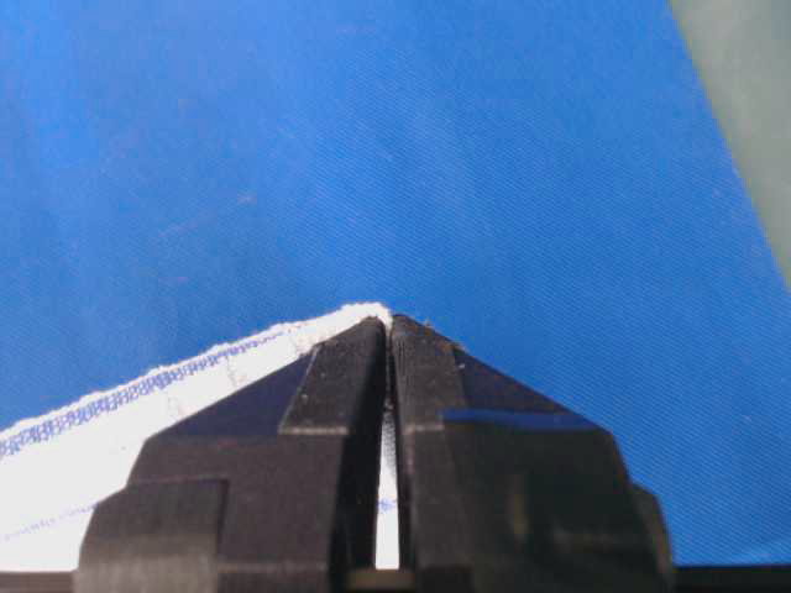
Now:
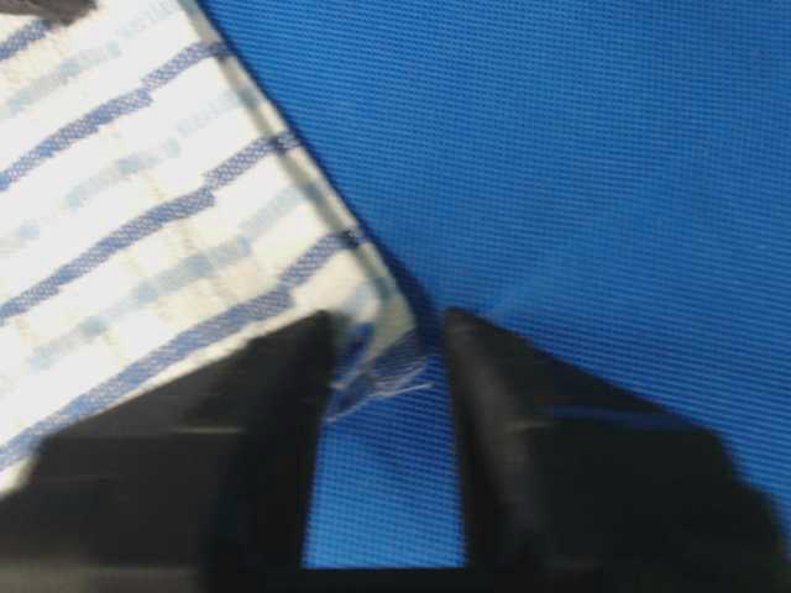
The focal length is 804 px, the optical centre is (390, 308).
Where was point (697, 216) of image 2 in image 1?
out of view
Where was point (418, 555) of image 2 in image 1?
out of view
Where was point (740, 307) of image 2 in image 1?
out of view
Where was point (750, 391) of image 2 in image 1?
out of view
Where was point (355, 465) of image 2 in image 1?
out of view
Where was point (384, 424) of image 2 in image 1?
out of view
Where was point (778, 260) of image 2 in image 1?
out of view
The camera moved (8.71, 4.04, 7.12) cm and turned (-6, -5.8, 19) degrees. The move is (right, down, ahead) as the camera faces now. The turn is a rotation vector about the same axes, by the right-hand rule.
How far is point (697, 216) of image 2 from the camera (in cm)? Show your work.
Same point in image 1: out of view, so can't triangulate
Depth by eye ~ 17.3 cm
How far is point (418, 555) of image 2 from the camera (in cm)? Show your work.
Same point in image 1: out of view, so can't triangulate
Depth by eye ~ 16.8 cm
